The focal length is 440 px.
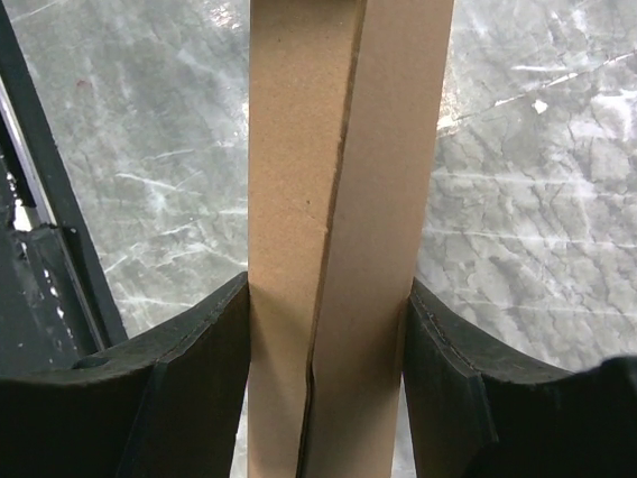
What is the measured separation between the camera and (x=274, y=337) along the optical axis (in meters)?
0.13

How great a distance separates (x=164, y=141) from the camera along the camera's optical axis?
9.76 inches

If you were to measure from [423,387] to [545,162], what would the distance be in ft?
0.53

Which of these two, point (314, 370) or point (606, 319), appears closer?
point (314, 370)

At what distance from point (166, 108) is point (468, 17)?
0.17m

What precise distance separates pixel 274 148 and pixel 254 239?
27 millimetres

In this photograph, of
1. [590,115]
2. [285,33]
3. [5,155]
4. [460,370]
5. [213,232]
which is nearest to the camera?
[460,370]

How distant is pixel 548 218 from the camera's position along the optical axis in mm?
211

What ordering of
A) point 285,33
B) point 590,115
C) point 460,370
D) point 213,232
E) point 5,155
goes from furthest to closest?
point 5,155
point 213,232
point 590,115
point 285,33
point 460,370

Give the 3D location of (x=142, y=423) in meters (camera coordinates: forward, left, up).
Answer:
(0.064, 0.025, -0.026)

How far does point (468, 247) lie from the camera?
220 millimetres

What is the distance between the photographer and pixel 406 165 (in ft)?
0.40

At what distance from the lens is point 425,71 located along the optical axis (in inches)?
4.69

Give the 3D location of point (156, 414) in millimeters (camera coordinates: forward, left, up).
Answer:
(68, 24, -26)

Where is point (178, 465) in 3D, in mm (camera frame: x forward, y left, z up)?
(79, 24, -39)

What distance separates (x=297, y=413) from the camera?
4.99 inches

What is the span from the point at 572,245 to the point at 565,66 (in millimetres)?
86

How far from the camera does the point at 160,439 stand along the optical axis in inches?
2.77

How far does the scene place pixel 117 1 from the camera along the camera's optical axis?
0.24 metres

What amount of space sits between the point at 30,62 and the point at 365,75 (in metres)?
0.24

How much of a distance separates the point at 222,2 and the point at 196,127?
6.7 cm

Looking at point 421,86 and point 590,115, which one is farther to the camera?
point 590,115

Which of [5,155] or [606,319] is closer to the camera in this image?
[606,319]
